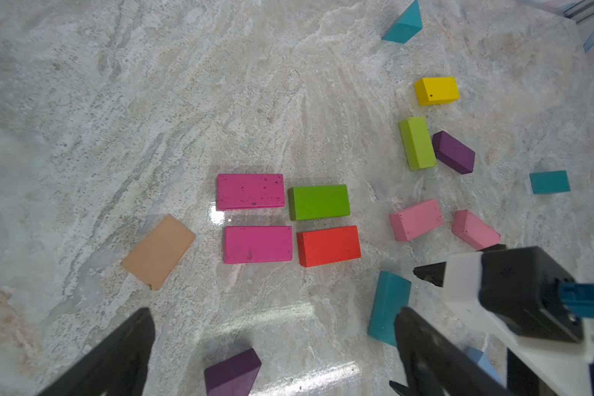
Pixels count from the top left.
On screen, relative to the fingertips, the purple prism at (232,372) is lower.
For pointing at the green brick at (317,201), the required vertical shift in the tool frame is down.
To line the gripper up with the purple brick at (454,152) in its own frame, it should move 23 centimetres right and 3 centimetres down.
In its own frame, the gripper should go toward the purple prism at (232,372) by 3 centimetres left and 12 centimetres down.
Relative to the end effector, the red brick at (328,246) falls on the right.
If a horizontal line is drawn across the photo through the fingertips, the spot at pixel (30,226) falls above it.
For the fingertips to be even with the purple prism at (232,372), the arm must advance 4 centimetres.
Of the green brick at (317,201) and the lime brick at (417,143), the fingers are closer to the green brick.
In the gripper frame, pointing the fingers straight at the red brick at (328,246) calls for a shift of 5 centimetres right and 8 centimetres down.
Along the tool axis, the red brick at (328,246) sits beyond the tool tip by 12 centimetres.
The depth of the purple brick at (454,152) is 32 centimetres.
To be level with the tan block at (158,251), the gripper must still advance 8 centimetres.
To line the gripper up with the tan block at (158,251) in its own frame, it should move 9 centimetres left and 4 centimetres down.
